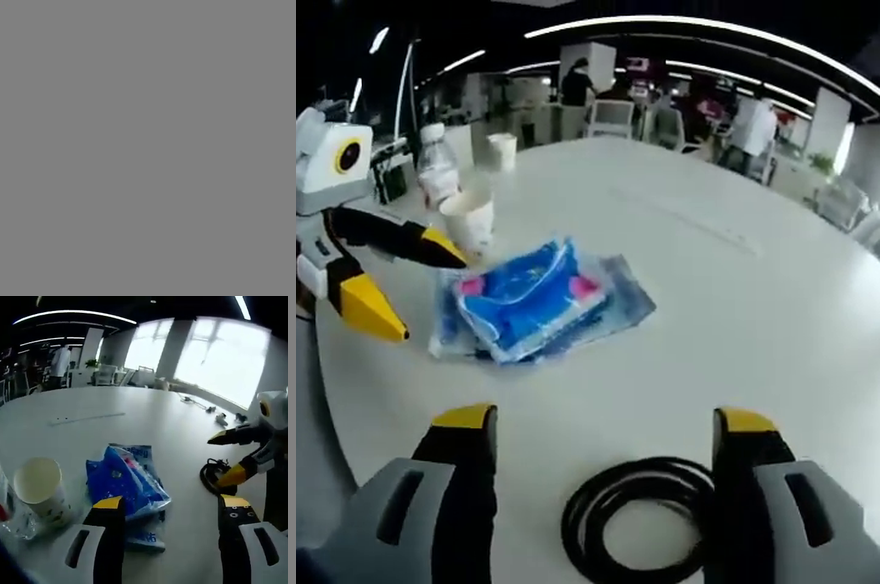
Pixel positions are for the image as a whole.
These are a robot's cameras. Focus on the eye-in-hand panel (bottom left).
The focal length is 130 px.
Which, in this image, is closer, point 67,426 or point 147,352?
point 67,426

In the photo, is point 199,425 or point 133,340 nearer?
point 199,425

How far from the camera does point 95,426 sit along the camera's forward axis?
376 millimetres

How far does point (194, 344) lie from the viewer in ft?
6.645

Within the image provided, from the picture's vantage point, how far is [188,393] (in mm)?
2372

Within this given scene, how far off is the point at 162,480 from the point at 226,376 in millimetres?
2403

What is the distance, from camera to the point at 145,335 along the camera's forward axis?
2.996 metres

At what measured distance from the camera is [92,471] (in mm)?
198

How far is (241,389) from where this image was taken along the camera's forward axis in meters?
1.585

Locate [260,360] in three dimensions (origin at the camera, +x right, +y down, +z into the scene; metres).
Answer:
(1.872, -1.429, 1.145)

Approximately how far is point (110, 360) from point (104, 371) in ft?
7.335

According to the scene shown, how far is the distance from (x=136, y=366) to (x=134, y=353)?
1.811 ft

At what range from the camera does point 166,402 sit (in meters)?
0.835

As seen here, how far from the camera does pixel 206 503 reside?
0.663 ft

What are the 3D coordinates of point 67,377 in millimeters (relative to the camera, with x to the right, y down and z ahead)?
(-1718, -1312, 2150)

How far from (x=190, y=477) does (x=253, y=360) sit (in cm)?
247.3

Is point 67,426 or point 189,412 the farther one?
point 189,412
